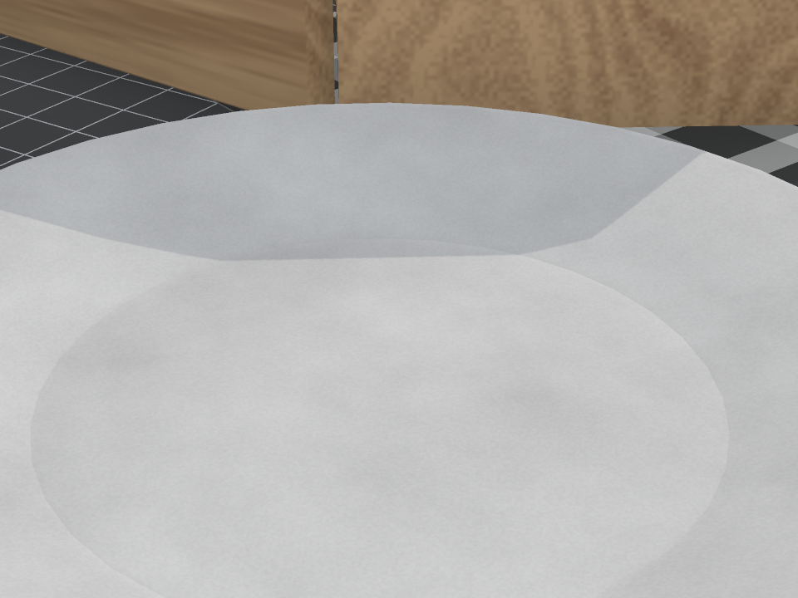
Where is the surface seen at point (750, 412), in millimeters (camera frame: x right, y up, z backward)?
(76, -25, -290)

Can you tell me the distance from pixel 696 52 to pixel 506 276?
0.133 metres

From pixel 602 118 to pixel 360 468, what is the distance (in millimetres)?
206

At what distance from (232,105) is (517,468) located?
22.0 centimetres

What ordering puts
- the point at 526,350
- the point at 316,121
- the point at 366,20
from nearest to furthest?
the point at 526,350, the point at 316,121, the point at 366,20

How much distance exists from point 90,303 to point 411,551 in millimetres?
119

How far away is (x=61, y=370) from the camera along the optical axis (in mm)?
306

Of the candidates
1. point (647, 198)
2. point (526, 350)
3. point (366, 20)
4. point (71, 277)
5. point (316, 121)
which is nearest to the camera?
point (526, 350)

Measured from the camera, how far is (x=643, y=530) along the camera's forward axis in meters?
0.258

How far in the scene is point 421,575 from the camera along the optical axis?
24.6 centimetres

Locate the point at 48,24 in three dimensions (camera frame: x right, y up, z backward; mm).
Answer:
(-130, 102, -495)

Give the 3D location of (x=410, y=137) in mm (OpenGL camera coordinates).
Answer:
(3, 47, -392)

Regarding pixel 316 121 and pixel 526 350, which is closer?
pixel 526 350

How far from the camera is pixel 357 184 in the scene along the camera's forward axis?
0.378 meters

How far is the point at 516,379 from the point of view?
0.996ft

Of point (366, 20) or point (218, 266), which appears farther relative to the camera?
point (366, 20)

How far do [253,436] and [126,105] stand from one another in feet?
0.691

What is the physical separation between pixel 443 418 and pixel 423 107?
0.138 m

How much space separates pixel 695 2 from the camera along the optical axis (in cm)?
42.4

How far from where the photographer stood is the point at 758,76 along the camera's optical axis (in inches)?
17.22

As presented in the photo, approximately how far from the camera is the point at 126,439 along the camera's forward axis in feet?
0.927

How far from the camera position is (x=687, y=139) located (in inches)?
17.14
